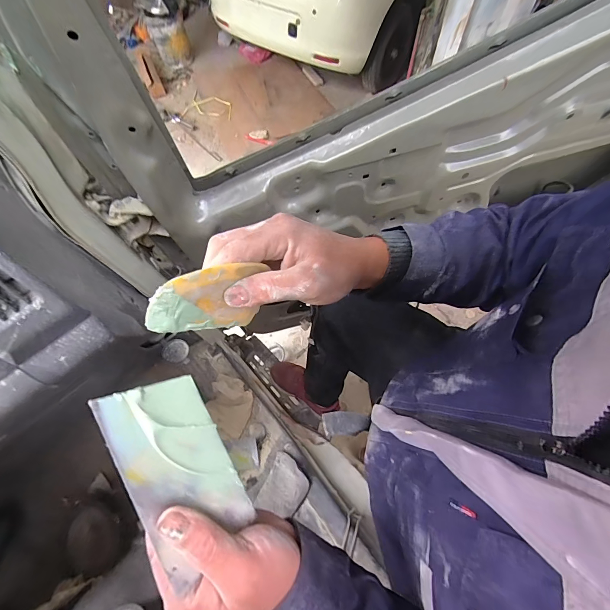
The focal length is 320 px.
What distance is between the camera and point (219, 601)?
213 mm

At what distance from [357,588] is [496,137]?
60.0 centimetres

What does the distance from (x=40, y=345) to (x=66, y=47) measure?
0.941ft

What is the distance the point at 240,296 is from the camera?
25.3 centimetres

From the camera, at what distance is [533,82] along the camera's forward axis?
0.426 m

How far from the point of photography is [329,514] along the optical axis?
0.590m

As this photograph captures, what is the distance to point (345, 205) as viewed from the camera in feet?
1.796

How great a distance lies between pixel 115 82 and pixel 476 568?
0.508 metres

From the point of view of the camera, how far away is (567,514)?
156 mm

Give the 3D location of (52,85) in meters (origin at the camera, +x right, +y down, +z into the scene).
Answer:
(-0.268, -0.233, 0.341)

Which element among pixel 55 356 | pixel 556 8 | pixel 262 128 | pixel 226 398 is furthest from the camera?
pixel 262 128

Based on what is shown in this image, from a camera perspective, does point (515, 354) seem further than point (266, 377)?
No

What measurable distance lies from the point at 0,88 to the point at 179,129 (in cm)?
238.1

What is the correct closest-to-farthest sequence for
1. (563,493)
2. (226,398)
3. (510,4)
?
(563,493)
(226,398)
(510,4)

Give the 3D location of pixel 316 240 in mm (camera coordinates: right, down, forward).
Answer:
(9, -53, 263)

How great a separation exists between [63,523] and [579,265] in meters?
1.078

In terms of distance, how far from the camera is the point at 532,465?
0.627 feet

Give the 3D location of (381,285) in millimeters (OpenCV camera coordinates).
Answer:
(78, -20, 331)

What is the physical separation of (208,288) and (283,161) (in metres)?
0.304

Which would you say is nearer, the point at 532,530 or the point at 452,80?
the point at 532,530

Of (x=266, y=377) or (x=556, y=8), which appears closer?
(x=556, y=8)

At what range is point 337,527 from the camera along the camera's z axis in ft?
1.874

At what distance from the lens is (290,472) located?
693 millimetres
